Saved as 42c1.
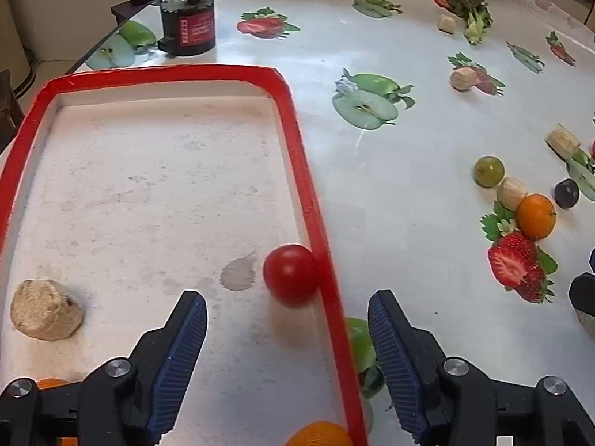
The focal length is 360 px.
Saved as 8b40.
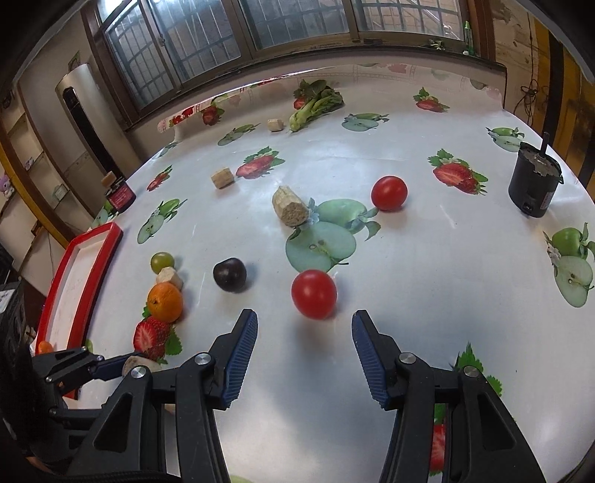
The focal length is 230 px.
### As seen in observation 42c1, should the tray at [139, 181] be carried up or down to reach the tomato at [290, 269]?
Down.

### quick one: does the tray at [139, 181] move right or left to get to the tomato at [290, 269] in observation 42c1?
Right.

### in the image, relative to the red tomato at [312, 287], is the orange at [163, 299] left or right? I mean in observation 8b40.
Left.

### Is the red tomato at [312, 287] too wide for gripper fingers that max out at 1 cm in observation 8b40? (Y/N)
Y.

